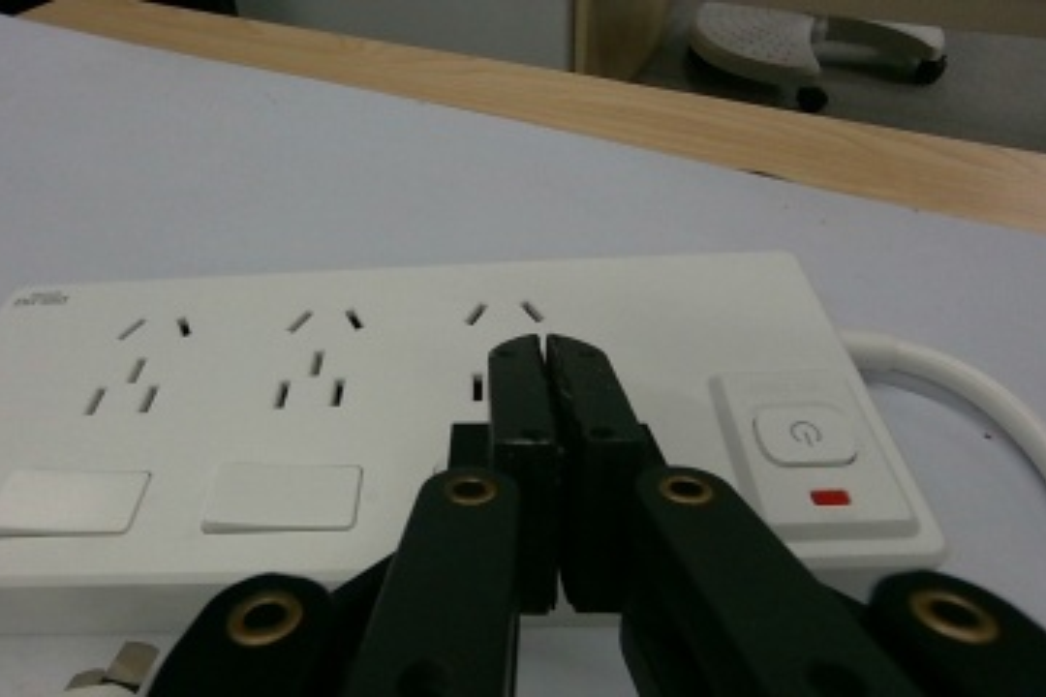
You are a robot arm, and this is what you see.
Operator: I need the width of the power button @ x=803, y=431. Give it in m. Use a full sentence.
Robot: Side to side, the width of the power button @ x=803, y=431 is about 0.018 m.
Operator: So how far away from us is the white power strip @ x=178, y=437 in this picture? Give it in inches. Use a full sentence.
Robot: The white power strip @ x=178, y=437 lies at roughly 5.3 in from the camera.
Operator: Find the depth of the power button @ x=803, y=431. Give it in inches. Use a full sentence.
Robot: From where the picture was taken, the power button @ x=803, y=431 is about 4.9 in away.
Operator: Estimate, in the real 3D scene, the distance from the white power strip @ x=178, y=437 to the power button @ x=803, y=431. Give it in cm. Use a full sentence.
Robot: The white power strip @ x=178, y=437 and the power button @ x=803, y=431 are 12.9 cm apart.
